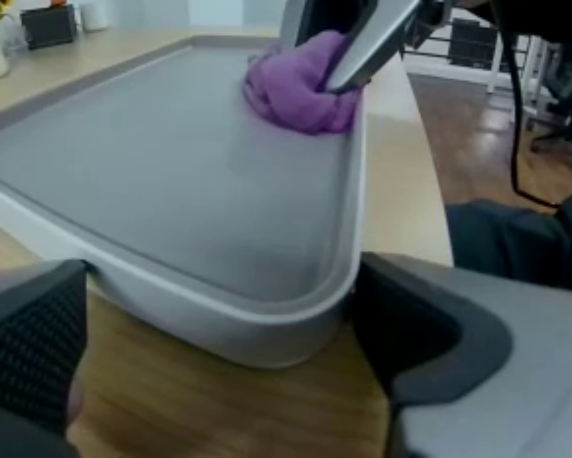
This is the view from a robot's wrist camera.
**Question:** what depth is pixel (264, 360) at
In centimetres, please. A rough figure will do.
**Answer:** 9 centimetres

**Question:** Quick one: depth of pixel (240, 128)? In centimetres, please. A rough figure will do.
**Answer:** 19 centimetres

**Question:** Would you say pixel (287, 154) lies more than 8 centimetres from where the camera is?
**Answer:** Yes

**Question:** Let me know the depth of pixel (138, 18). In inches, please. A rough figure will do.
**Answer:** 36 inches

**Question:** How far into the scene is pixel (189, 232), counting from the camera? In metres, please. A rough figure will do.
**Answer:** 0.12 metres

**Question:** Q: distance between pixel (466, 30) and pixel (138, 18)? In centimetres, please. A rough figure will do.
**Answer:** 360 centimetres

